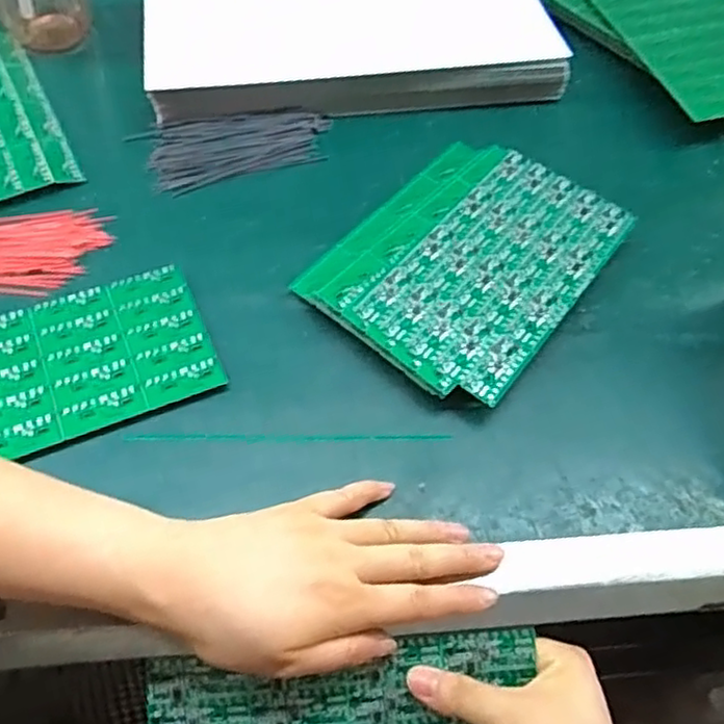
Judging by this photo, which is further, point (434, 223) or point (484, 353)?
point (434, 223)

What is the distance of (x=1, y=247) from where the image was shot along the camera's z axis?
0.468 metres

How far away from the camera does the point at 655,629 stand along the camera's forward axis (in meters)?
0.881

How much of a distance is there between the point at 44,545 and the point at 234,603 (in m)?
0.085

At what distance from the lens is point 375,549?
0.349 meters

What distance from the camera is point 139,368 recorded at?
1.400ft

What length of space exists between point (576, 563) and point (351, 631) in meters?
0.126

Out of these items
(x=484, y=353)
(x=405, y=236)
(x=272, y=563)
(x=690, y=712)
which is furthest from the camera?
(x=690, y=712)

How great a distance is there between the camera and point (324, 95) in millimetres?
543

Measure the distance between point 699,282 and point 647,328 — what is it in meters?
0.064

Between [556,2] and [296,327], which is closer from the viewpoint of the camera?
[296,327]

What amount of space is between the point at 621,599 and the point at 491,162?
0.307m

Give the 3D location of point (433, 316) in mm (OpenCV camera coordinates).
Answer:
(44, -28, 435)

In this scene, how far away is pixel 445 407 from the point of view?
427 mm

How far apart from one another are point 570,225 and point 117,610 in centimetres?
36.2

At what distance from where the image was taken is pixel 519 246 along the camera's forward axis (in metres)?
0.470

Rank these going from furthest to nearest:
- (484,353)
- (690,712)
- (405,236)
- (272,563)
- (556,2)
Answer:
(690,712), (556,2), (405,236), (484,353), (272,563)

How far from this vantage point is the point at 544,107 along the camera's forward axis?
57.6 centimetres

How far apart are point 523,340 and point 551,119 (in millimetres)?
238

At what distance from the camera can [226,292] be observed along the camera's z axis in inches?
18.59

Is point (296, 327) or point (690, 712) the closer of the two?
point (296, 327)

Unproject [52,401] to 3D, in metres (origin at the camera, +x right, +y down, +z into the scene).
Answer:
(-0.180, 0.023, 0.412)

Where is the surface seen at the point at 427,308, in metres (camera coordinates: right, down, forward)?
(0.040, -0.033, 0.439)
